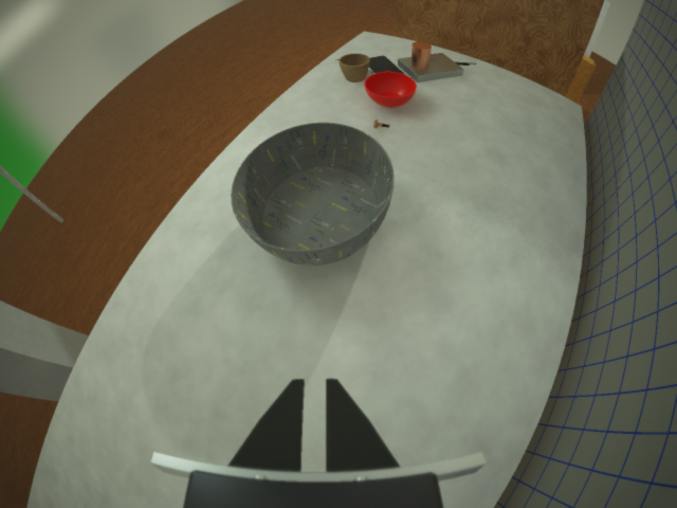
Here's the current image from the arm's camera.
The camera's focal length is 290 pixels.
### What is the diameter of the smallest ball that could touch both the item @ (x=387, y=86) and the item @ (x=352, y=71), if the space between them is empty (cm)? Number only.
4.2

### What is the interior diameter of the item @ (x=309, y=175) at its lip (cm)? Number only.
23.7

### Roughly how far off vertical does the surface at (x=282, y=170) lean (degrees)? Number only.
21

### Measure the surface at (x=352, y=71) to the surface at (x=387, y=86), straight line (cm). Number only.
9.4

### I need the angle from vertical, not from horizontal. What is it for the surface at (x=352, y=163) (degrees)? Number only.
20

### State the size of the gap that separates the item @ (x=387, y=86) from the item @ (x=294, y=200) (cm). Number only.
17.2

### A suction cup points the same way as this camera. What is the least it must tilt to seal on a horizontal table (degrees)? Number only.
26

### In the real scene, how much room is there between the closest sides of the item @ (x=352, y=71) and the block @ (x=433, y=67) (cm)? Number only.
10.1

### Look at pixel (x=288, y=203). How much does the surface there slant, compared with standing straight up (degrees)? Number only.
90

